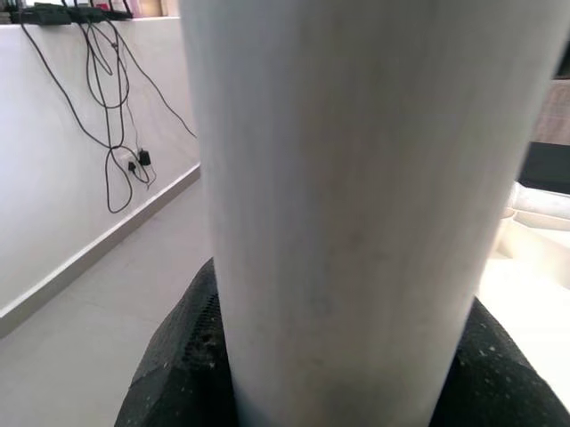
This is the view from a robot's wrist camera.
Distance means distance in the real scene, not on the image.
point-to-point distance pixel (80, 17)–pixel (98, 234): 628 mm
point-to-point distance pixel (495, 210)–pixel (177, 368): 57 mm
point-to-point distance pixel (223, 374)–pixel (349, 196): 36 mm
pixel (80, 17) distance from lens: 941 mm
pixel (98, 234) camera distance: 1163 mm
